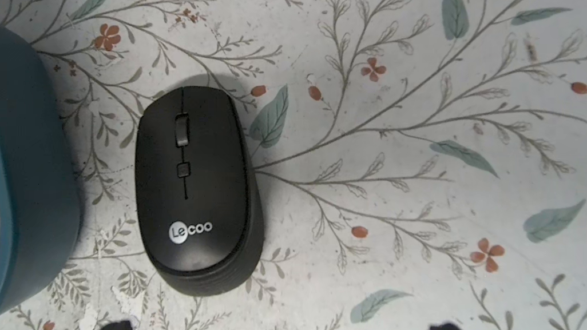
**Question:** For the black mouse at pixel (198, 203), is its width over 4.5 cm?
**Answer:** Yes

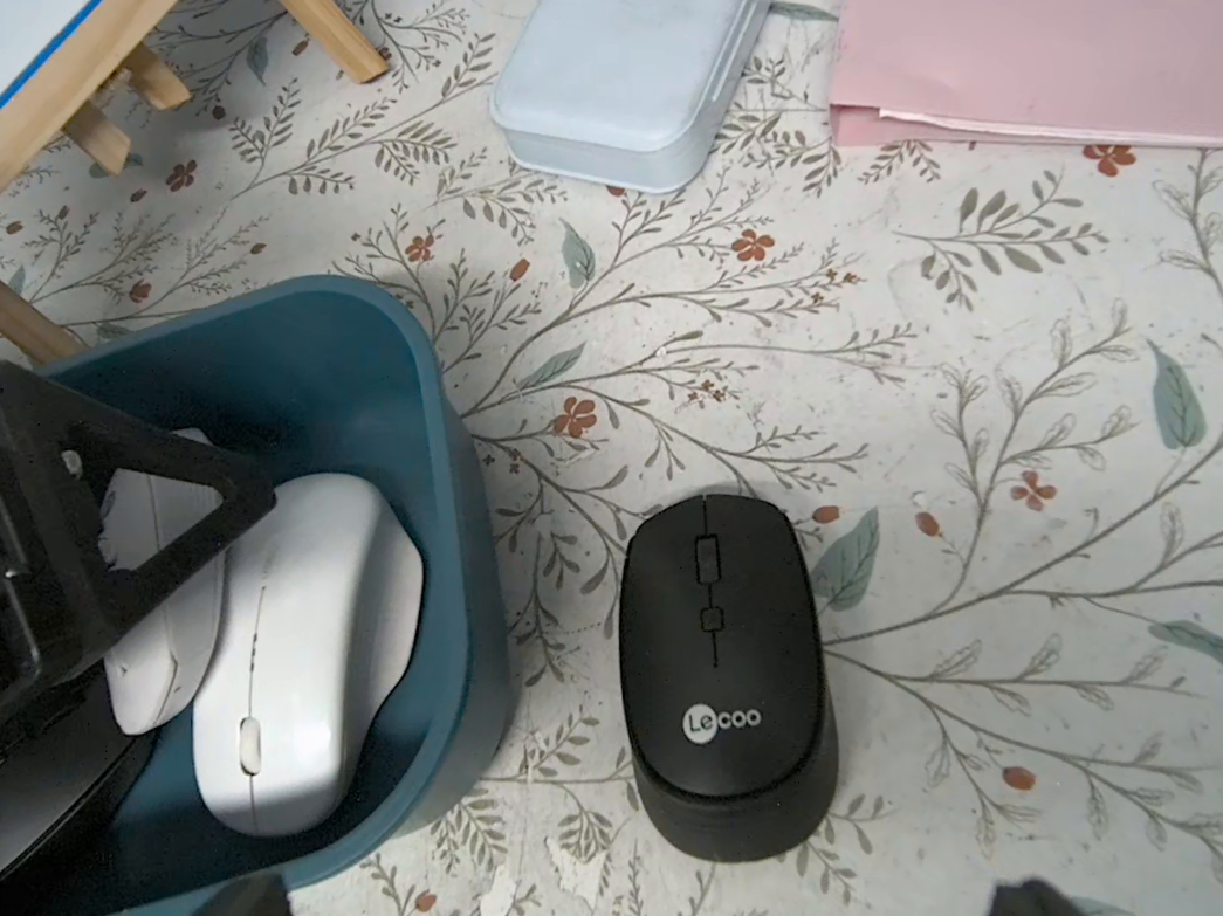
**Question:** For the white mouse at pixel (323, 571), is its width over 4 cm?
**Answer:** Yes

